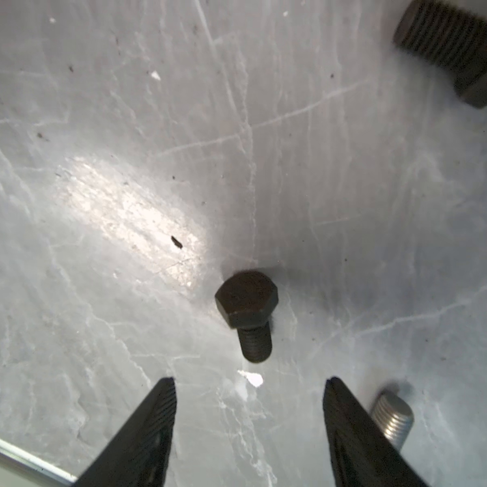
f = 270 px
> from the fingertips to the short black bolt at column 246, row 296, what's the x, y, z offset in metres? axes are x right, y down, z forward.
0.000, -0.029, 0.008
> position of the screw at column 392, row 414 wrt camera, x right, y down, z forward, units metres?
0.065, 0.076, 0.123
